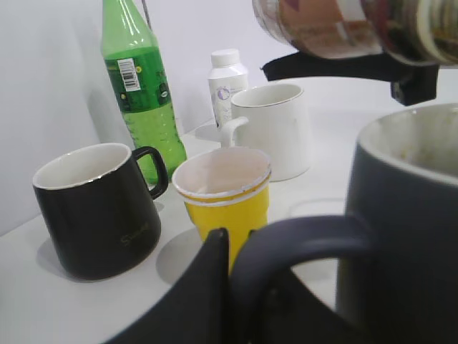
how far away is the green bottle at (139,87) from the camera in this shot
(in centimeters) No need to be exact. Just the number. 38
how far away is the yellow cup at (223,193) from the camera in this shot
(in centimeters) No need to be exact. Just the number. 23
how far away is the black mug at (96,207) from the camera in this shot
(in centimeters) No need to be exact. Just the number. 27
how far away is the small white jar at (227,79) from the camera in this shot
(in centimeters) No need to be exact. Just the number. 49
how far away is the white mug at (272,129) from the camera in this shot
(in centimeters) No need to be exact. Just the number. 37
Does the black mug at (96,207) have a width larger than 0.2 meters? no
